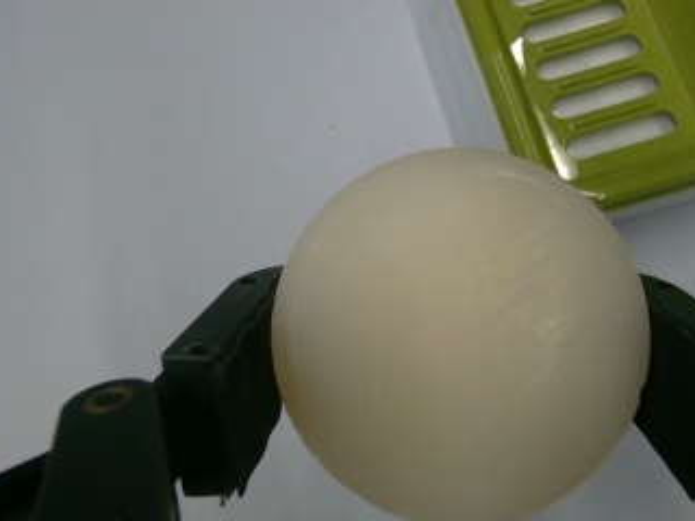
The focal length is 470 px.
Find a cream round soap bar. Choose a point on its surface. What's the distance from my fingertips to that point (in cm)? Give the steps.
Where the fingertips would meet: at (438, 296), depth ≈ 11.2 cm
Cream round soap bar: at (461, 324), depth ≈ 7.0 cm
Forward = object depth − fingertip depth = 7.0 − 11.2 = -4.2 cm
Right of the fingertips ≈ 0.0 cm
Down from the fingertips ≈ 0.1 cm
Total distance = √(forward² + right² + down²) = √((-4.2)² + 0.0² + 0.1²) = 4.2 cm
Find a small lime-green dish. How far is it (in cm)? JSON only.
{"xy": [646, 90], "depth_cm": 17.9}
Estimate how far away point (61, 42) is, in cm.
21.4
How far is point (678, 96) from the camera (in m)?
0.175
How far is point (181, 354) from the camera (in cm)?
6.5
